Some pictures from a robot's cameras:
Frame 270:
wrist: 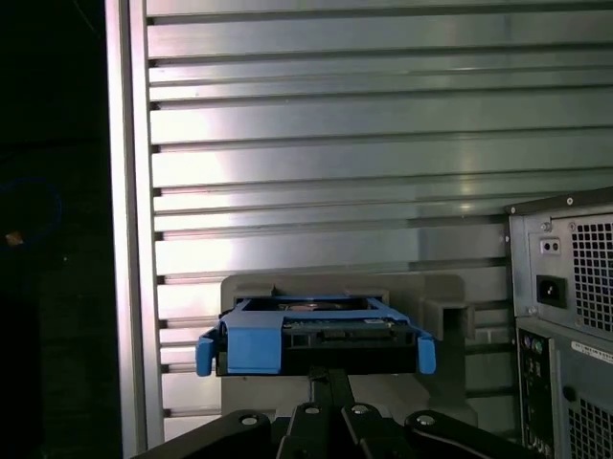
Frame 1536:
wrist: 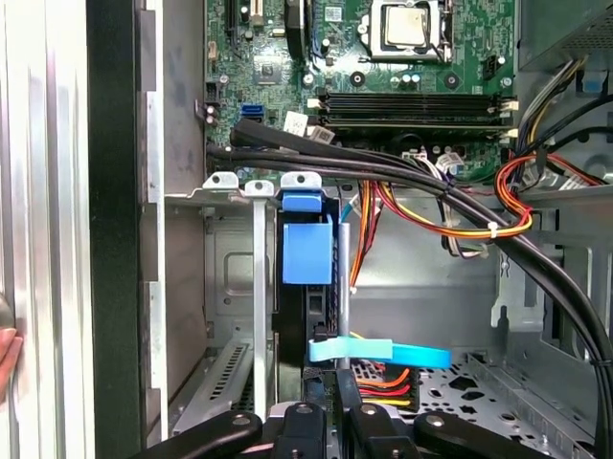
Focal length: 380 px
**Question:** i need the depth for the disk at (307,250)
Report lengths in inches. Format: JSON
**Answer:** {"estimate_in": 6.4}

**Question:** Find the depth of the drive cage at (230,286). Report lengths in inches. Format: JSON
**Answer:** {"estimate_in": 12.5}

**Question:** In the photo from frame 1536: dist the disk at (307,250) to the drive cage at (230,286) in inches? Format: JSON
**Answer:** {"estimate_in": 6.8}

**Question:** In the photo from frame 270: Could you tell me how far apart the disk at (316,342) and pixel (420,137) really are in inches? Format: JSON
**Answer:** {"estimate_in": 9.4}

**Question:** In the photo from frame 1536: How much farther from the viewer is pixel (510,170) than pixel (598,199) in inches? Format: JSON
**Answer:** {"estimate_in": 2.5}

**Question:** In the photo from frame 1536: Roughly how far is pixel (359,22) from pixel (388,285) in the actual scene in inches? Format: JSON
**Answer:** {"estimate_in": 8.4}

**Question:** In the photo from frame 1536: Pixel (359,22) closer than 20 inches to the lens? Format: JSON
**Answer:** {"estimate": true}

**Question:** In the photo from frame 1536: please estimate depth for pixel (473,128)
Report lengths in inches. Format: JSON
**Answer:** {"estimate_in": 10.8}

